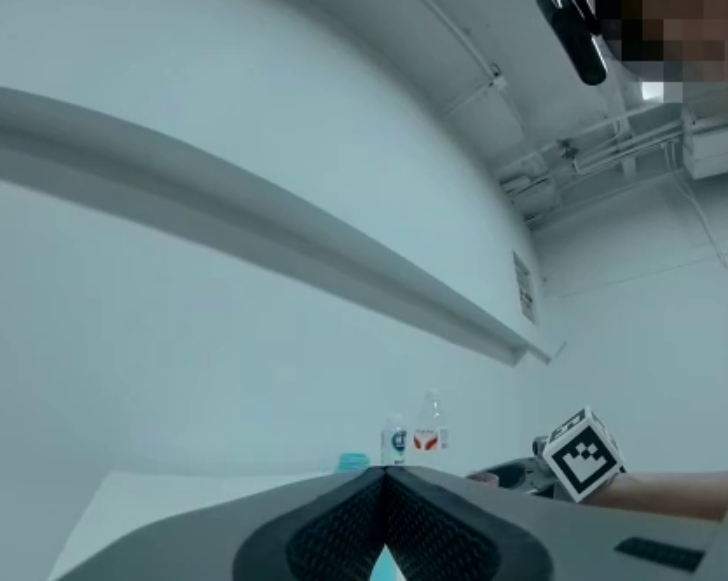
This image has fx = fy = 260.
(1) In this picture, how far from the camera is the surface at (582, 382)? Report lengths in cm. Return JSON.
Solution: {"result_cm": 182.0}
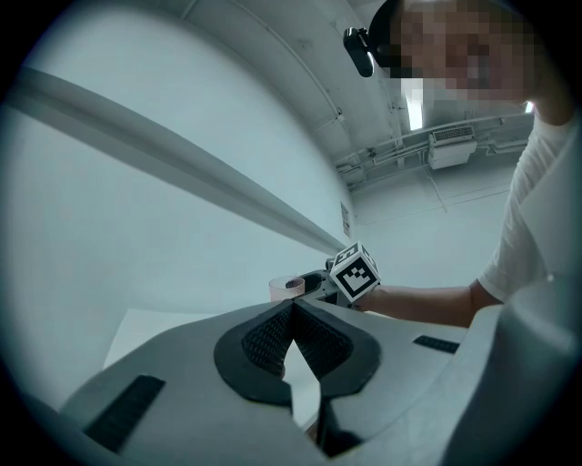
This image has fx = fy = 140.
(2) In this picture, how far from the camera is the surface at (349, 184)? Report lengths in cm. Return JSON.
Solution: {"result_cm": 282.0}
